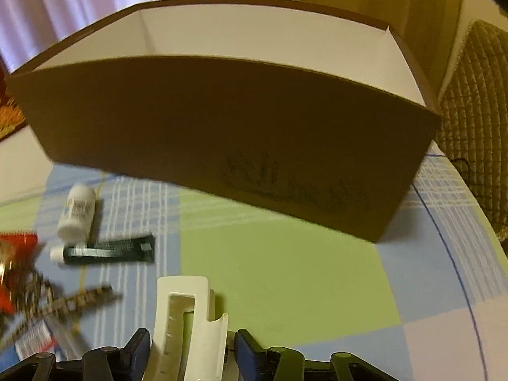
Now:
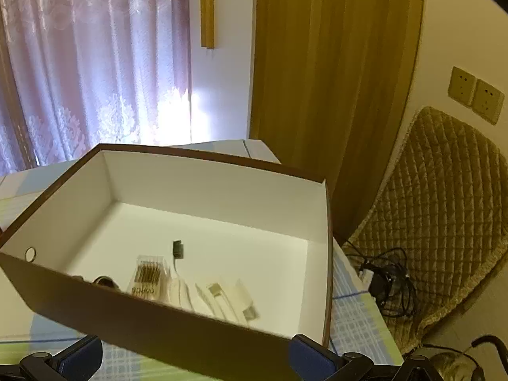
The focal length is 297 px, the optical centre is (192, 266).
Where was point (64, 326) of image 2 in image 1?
[87, 169]
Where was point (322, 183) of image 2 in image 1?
[386, 30]
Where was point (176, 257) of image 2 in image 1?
hidden
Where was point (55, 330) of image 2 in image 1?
[75, 176]
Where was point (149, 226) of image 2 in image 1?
hidden
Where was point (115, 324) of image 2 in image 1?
[148, 130]
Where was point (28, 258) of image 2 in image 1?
hidden
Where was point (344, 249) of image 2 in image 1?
hidden
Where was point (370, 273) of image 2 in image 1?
hidden
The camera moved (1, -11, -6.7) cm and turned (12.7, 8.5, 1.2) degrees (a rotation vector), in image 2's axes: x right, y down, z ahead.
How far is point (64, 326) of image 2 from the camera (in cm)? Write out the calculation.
Same point in image 1: (87, 169)
Lens distortion: too large to triangulate
Depth ≈ 34.3 cm
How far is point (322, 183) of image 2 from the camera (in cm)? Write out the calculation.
Same point in image 1: (386, 30)
Lens distortion: too large to triangulate
Depth ≈ 34.7 cm
